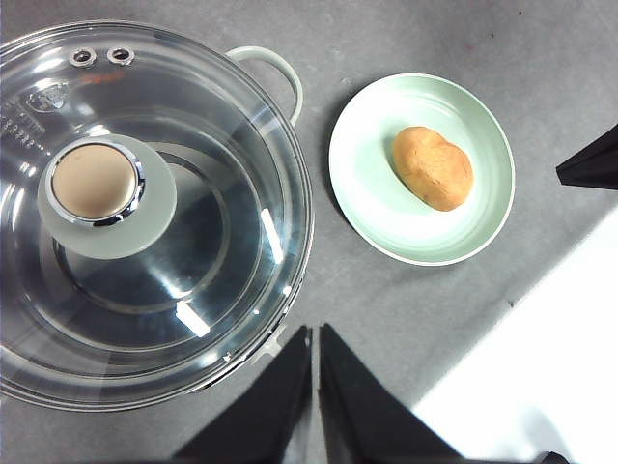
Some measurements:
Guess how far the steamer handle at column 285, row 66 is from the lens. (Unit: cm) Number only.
33.2
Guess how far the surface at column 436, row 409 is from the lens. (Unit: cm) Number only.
43.6
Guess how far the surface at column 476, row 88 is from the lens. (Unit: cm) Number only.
51.7
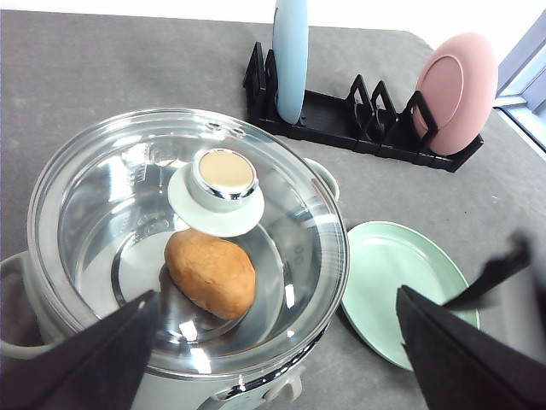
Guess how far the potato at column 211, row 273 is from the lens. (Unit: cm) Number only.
32.6
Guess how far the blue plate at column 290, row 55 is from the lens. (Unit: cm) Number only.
50.9
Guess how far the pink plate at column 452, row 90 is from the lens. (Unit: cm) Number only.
62.5
